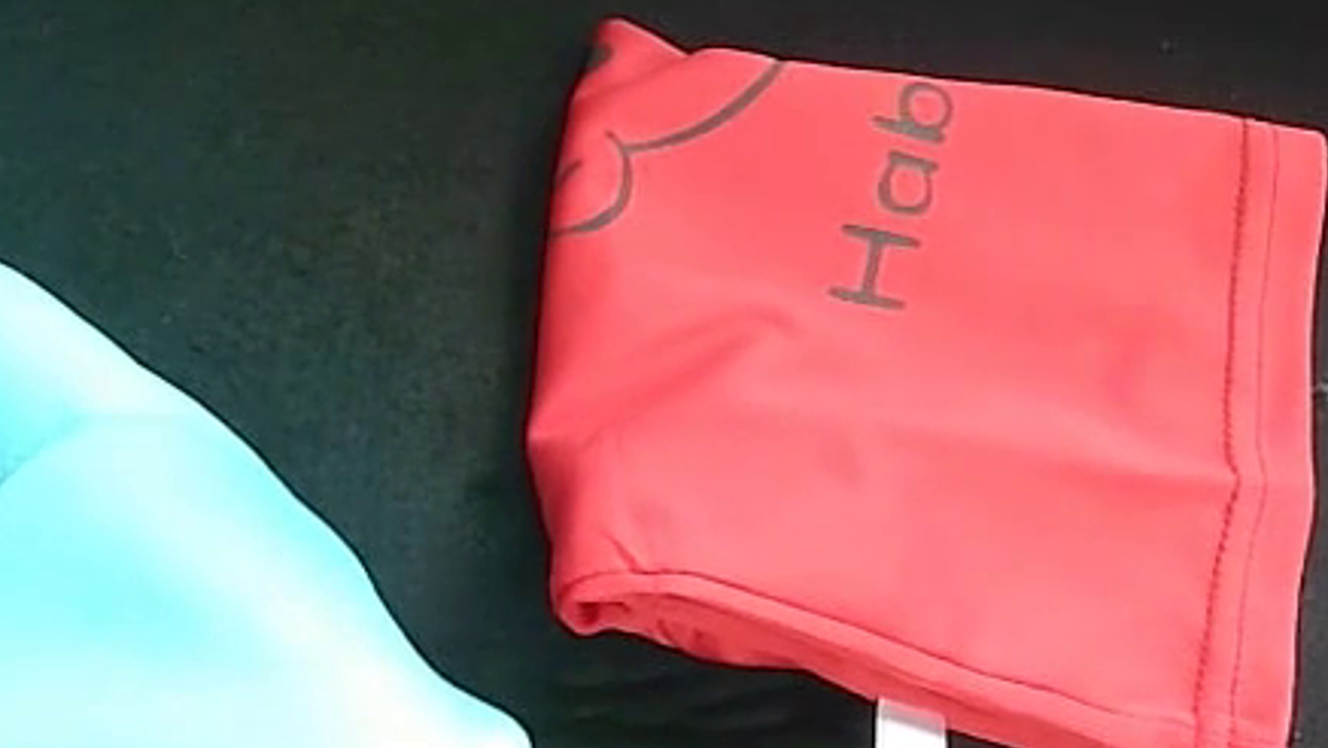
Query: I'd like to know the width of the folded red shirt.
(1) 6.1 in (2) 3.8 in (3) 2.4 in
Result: 1
